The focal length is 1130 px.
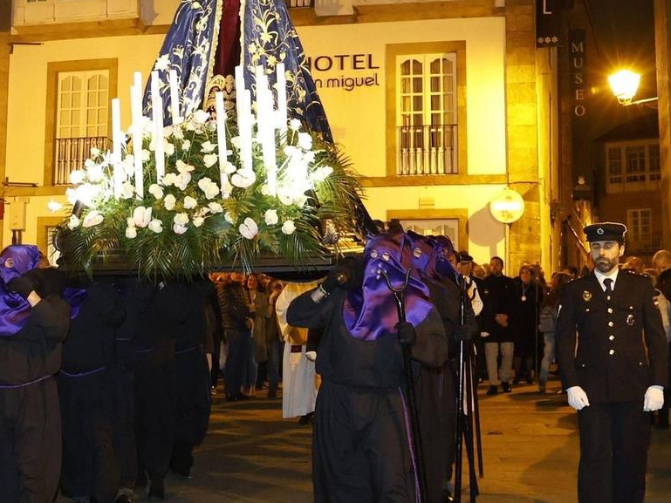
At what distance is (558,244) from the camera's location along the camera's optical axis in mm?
26686

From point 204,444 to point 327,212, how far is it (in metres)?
5.67

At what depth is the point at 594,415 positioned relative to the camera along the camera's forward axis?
7.25 meters

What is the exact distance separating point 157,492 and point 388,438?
293 centimetres

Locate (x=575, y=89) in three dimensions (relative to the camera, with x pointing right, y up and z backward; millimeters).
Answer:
(7282, 5021, -36552)

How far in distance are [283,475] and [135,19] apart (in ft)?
56.2

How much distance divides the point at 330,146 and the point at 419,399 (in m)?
1.80

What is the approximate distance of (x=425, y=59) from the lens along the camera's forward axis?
81.6ft

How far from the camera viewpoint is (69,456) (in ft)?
26.3

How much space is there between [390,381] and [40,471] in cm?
217

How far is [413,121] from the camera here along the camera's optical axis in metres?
24.8

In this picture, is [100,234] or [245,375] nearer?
[100,234]

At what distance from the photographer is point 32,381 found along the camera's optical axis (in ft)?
22.5

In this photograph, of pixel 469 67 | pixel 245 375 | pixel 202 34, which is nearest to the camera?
pixel 202 34

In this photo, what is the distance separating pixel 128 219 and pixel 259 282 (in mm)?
10597

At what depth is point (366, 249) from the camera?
669cm

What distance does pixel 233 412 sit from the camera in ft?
51.2

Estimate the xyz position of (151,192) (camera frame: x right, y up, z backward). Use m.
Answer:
(-1.14, 0.37, -6.90)

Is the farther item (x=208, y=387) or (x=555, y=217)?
(x=555, y=217)

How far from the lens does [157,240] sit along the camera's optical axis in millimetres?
6814

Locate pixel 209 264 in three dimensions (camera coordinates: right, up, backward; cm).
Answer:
(-76, -8, -680)

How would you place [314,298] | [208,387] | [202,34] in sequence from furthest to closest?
[208,387] → [202,34] → [314,298]

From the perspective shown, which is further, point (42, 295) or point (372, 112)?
point (372, 112)
